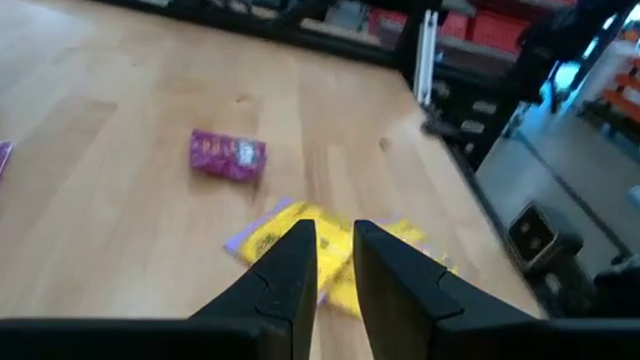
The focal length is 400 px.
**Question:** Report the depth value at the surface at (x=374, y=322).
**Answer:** about 9.0 cm

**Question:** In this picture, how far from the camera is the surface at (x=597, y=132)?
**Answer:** about 327.1 cm

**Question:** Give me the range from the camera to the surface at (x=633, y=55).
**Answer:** about 300.1 cm

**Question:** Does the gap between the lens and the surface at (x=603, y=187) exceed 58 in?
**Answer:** yes

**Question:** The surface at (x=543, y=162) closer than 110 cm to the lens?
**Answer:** no

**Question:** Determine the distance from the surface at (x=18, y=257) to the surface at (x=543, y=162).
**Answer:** about 286.9 cm

